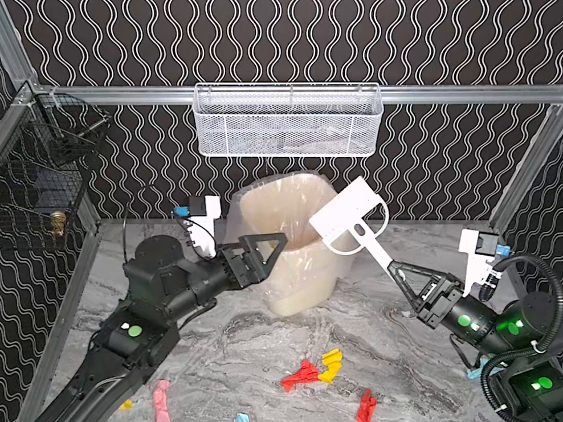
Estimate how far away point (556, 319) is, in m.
0.451
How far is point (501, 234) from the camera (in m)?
1.261
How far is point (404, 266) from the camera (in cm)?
61.9
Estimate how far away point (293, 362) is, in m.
0.960
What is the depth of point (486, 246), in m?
0.564
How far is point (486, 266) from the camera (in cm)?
57.6
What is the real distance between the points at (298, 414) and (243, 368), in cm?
15.8
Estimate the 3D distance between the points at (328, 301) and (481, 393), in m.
0.390
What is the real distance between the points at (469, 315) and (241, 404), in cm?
51.8
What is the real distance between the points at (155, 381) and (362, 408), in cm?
44.6
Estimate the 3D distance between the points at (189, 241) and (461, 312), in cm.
38.5
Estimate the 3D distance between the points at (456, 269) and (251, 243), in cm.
75.5
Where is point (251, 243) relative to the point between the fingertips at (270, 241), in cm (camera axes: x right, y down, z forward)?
-2.5, 0.8, -9.1
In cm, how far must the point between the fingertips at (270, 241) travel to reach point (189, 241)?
13.2
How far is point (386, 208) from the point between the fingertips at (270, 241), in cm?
18.2
